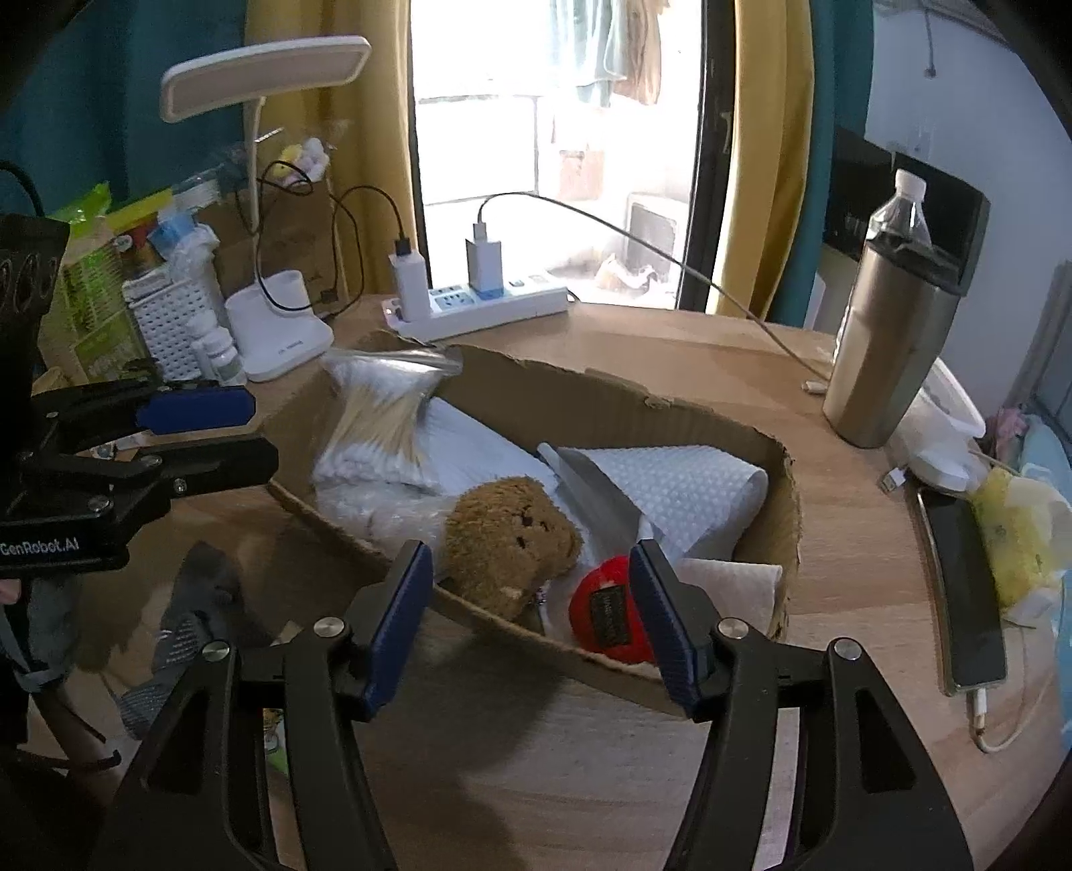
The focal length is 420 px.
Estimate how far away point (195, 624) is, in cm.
14.2
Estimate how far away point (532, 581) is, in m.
0.165
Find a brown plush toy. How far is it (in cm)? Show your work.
Location: (508, 537)
Edges: (459, 498), (539, 585)
Span in the image = √((539 - 459)² + (585 - 498)²) = 118 px
Actual span ≈ 5.0 cm
Distance from the camera = focal length · actual span / span in the image = 420 · 5.0 / 118 = 17.8 cm
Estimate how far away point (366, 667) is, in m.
0.068
